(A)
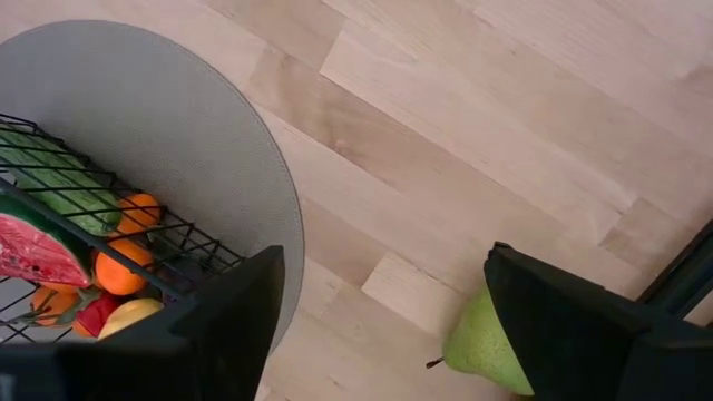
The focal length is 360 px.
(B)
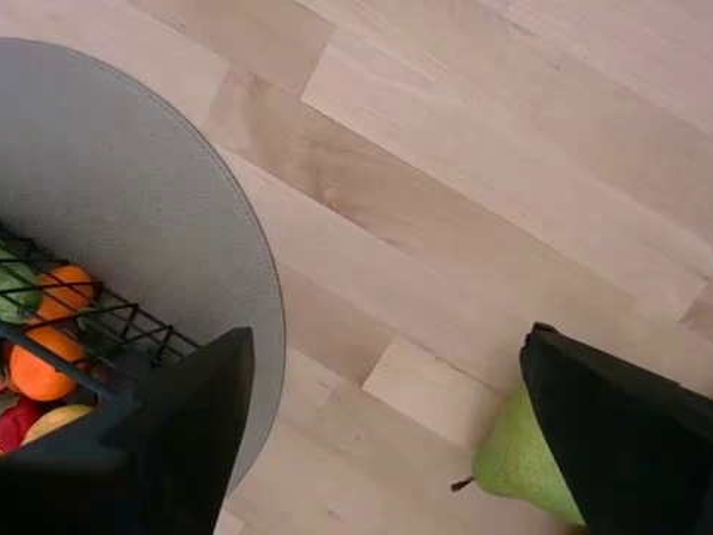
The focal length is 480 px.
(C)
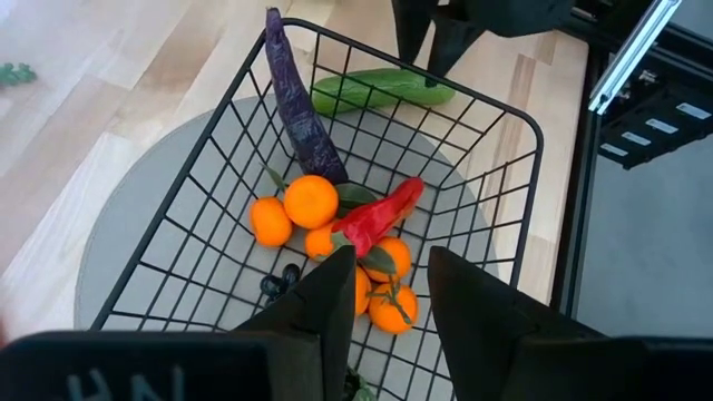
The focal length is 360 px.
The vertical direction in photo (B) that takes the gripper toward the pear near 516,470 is down.
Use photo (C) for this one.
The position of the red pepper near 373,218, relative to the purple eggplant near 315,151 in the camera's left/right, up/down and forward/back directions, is 2 inches to the right, 2 inches down and 1 inch back.
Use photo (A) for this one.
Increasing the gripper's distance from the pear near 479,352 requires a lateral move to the left.
